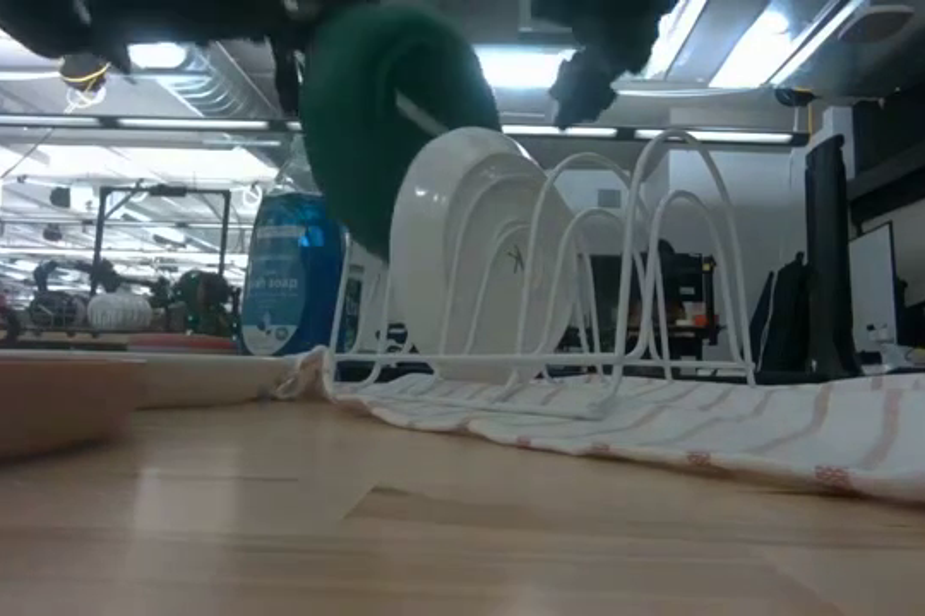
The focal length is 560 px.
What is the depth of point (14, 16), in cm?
39.0
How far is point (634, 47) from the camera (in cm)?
43.1
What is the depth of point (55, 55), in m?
0.440
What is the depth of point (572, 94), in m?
0.429
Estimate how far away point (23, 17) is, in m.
0.392
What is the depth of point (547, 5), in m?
0.482
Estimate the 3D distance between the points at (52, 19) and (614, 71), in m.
0.415
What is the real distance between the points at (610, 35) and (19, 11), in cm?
42.5
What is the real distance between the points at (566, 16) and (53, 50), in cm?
41.3
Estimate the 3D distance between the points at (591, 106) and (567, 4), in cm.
8.8
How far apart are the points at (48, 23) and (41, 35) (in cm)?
1.5
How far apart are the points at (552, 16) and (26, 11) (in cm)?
39.7
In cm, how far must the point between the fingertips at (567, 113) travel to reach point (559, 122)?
1.9
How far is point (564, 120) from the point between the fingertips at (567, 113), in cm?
1.9
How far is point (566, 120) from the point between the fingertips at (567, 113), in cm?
2.0
